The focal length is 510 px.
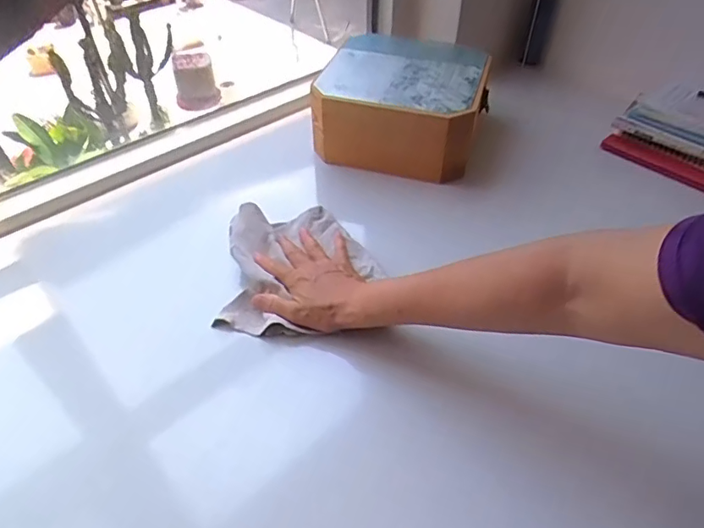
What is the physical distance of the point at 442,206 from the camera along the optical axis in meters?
0.848

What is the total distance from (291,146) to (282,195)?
12.0 cm

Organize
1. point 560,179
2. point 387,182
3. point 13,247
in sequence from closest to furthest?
point 13,247, point 387,182, point 560,179

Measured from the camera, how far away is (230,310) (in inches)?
22.68

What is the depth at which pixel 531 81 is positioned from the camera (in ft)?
3.693

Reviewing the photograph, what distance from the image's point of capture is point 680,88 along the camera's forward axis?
857 mm

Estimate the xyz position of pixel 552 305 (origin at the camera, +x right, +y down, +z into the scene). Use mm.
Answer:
(157, 33, 399)

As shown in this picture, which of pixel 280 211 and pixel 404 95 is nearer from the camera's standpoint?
pixel 404 95

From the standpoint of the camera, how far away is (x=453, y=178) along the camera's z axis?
30.49 inches

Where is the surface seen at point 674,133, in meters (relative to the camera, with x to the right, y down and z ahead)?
(0.503, -0.204, 0.798)

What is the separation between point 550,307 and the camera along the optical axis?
0.401 metres

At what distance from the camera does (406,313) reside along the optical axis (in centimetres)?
48.8

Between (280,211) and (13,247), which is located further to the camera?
(280,211)

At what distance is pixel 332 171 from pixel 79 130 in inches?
19.47

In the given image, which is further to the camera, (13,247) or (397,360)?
(13,247)

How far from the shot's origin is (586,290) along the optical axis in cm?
37.6

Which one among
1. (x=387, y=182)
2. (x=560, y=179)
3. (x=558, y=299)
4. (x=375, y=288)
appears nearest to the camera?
(x=558, y=299)

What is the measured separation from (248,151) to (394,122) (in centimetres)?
32.4

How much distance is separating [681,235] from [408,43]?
62.1 cm

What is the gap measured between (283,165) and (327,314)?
486 mm

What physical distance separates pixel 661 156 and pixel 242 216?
656mm

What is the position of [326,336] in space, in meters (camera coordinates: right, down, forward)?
(-0.028, 0.077, 0.548)

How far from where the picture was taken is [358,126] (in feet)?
2.400
